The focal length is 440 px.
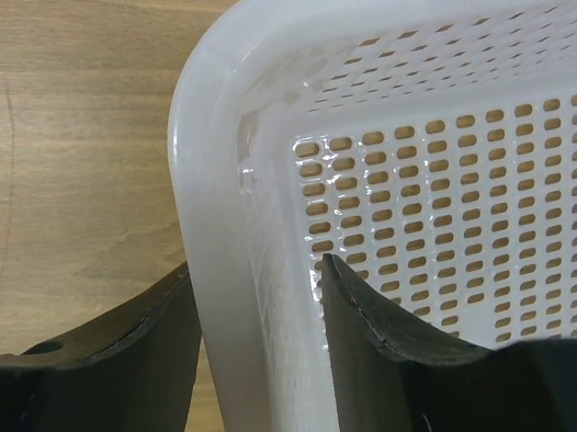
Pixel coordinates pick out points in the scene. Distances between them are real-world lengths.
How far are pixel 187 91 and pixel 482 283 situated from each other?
19.3 cm

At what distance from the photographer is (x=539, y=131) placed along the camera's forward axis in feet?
0.704

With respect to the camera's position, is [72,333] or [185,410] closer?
[72,333]

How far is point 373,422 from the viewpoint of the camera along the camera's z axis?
0.241ft

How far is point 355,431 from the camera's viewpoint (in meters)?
0.091

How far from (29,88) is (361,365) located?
176mm

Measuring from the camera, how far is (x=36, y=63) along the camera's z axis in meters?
0.177

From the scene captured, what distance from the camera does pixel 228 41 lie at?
0.303ft

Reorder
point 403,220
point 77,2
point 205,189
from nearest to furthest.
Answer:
1. point 205,189
2. point 77,2
3. point 403,220

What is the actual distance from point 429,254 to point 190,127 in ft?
0.524

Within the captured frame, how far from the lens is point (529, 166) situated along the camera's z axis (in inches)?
8.61

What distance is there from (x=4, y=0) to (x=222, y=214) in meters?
0.148

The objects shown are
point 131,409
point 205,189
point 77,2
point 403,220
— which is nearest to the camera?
point 131,409

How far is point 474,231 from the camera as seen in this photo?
0.726 feet

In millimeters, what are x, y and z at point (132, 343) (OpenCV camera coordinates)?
(-28, 23, 77)

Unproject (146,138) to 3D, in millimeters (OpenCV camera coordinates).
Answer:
(-64, -35, 193)

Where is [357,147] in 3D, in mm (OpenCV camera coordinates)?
(31, -32, 200)

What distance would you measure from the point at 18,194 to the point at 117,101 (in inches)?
2.37

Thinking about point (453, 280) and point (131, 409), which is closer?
point (131, 409)

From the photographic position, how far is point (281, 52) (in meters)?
0.096

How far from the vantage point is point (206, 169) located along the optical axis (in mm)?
98

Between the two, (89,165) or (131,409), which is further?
(89,165)
